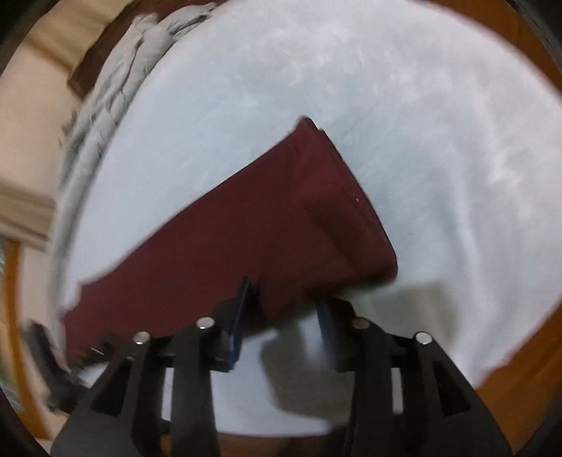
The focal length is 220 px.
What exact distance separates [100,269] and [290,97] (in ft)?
1.617

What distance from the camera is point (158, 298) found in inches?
7.39

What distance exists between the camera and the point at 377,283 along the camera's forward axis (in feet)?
0.412

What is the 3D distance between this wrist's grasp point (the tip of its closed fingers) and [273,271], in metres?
0.015

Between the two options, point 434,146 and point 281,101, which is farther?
point 281,101

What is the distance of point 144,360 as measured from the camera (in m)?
0.050

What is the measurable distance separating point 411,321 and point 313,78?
251 mm

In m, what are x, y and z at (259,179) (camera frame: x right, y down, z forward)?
(-0.018, -0.041, 0.175)

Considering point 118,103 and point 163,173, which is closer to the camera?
point 163,173

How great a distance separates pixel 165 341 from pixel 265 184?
13.4 cm

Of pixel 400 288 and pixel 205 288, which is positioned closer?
pixel 400 288

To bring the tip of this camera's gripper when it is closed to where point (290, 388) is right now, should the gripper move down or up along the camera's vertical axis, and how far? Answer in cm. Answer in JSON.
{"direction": "down", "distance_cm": 8.7}

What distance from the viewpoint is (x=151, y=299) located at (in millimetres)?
192

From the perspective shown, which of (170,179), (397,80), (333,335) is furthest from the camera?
(170,179)

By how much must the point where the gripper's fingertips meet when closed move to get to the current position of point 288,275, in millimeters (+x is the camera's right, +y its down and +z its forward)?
(3, -7, 5)

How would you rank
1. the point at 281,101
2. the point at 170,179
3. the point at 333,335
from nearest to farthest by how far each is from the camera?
the point at 333,335 < the point at 281,101 < the point at 170,179

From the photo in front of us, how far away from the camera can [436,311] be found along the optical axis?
0.341 feet

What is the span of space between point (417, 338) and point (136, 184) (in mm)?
463

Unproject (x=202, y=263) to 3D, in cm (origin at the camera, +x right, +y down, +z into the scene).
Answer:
(-6.6, 2.9, 17.1)

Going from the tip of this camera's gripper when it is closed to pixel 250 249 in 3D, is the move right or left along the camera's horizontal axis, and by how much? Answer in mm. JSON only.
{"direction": "left", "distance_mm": 23}

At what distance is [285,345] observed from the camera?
0.146m

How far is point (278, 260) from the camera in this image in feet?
0.462

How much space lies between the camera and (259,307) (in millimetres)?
148

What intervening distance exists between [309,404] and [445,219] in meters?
0.162

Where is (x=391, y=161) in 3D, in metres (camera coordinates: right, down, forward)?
(0.081, -0.049, 0.139)

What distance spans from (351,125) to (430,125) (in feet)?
0.224

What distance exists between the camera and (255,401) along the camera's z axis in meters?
0.139
